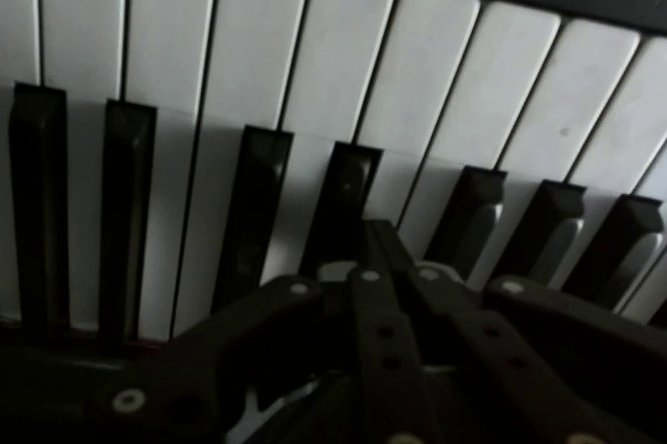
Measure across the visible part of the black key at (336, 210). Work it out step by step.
Actual span: about 1.5 cm
Edge pixels: (317, 206), (361, 217)
Apparent span = sqrt((361 - 317)^2 + (217 - 206)^2) = 45 px
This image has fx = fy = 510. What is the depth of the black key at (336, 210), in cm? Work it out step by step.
Distance from the camera = focal length * actual span / apparent span = 510 * 1.5 / 45 = 17.0 cm
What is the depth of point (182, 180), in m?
0.161
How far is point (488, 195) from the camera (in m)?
0.151
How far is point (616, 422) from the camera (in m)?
0.074
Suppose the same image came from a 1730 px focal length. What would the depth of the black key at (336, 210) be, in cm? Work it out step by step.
Distance from the camera = focal length * actual span / apparent span = 1730 * 1.5 / 45 = 57.7 cm
